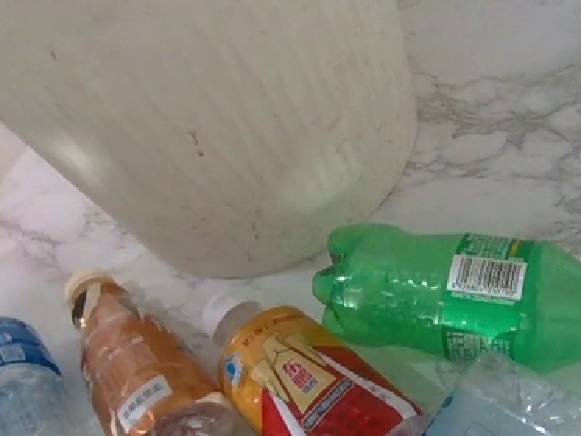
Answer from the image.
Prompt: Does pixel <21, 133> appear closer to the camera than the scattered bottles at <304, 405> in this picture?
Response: nope

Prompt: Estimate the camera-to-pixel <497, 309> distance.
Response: 0.25 m

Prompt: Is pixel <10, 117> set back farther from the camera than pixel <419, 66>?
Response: nope

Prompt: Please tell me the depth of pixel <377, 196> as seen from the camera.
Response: 0.37 m

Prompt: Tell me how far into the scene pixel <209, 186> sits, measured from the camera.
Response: 0.31 m

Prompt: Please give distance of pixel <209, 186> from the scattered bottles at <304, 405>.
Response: 0.12 m

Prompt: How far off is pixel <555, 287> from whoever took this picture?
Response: 0.25 m

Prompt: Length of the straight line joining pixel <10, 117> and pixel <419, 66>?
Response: 0.28 m

